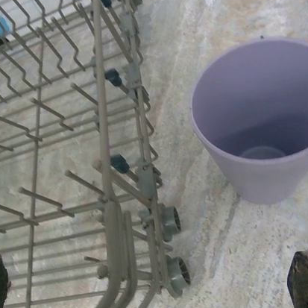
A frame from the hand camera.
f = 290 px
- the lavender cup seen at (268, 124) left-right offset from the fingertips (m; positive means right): +0.11
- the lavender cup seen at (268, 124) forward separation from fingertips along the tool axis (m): 0.17
